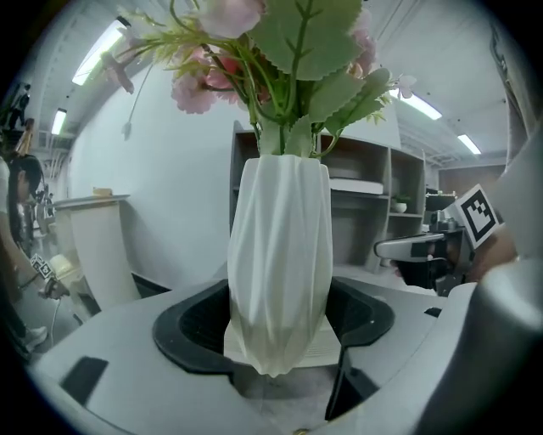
Measured in 3D, the distance from the white ribbed vase at column 279, row 262 to the spot at column 366, row 233 is 64.4 centimetres.
Comparing the spot at column 271, row 290 and the spot at column 366, row 233, the more distant object is the spot at column 366, row 233.
From where the picture was taken, the white ribbed vase at column 279, row 262 is about 8.2 centimetres away.
Measured point to point, the spot at column 359, row 126 and the spot at column 309, row 279 are 79.1 centimetres apart.
Seen from the camera, the spot at column 359, row 126 lies at a depth of 50.9 centimetres.
The spot at column 246, row 298 is at a depth of 8.7 centimetres.
